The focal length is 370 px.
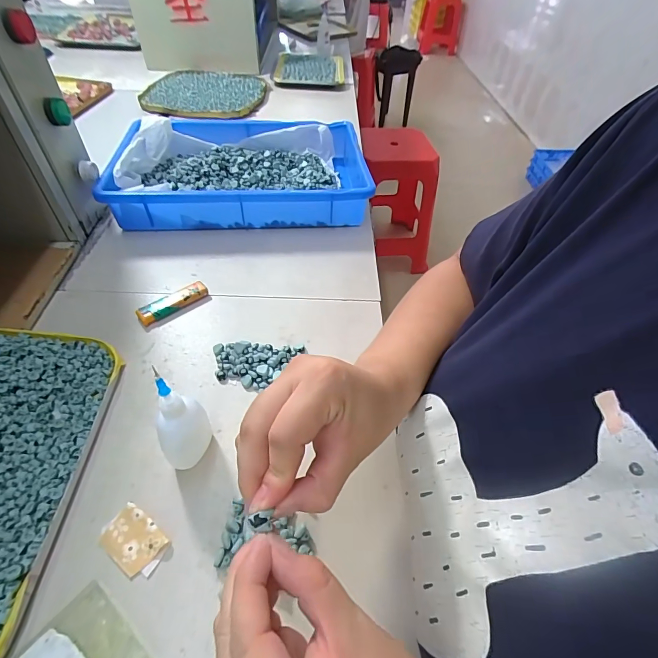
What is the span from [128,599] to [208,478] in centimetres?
8.8

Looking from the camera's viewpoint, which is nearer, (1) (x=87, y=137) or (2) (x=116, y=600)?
(2) (x=116, y=600)

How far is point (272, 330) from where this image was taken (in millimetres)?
411

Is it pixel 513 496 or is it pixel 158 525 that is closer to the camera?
pixel 513 496

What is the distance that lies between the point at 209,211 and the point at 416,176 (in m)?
1.18

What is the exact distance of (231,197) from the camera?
486 mm

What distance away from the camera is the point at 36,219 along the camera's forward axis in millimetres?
463

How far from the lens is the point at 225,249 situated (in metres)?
0.51

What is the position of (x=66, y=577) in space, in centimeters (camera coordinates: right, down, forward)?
(-17.8, 16.8, 25.4)

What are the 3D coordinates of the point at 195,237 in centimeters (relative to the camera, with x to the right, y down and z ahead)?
(-18.6, -12.8, 52.1)

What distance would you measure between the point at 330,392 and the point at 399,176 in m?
1.42

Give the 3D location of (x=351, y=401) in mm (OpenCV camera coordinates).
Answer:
(12, 39, 200)

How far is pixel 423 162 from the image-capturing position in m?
1.41

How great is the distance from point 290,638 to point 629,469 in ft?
0.58

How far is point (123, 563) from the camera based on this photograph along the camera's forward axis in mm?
263

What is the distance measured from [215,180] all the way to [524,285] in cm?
49.4

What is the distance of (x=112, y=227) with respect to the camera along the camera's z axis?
0.53 metres

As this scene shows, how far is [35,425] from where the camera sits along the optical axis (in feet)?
1.03

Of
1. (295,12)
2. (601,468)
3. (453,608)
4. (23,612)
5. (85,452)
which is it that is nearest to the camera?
(601,468)

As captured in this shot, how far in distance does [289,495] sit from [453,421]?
110mm

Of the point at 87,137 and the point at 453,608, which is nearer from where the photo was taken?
the point at 453,608

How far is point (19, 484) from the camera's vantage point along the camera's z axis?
0.29 metres

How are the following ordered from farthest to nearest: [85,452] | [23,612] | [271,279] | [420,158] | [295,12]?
[295,12], [420,158], [271,279], [85,452], [23,612]
